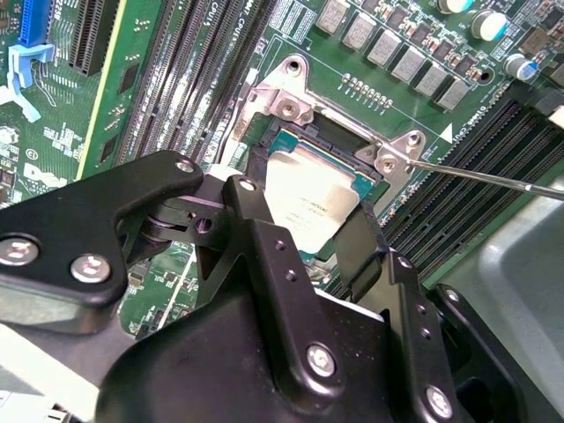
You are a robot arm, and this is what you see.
**In terms of distance to the camera, which is greater: point (202,263) or the cpu at (310,196)?**
The more distant is the cpu at (310,196).

**Quick one: the thin locking lever at (493,181) or point (40,85), which is farther out from the camera?**
It's point (40,85).

**Could you tell me how far apart the thin locking lever at (493,181) and point (492,66) really are? Roughly is fine.**
The distance is about 47 millimeters.

**Give me the range from the camera to point (246,248). Roughly is fine.**
Its depth is about 86 millimeters.

**Estimate depth: point (58,18). Roughly is fine.**
121 millimeters.

**Can you tell how far point (356,132) is from the camera? Roughly is fine.**
Close to 135 millimeters.

**How much is the distance from point (356,132) to the cpu at (310,196)? Roughly is fine.**
31 millimeters

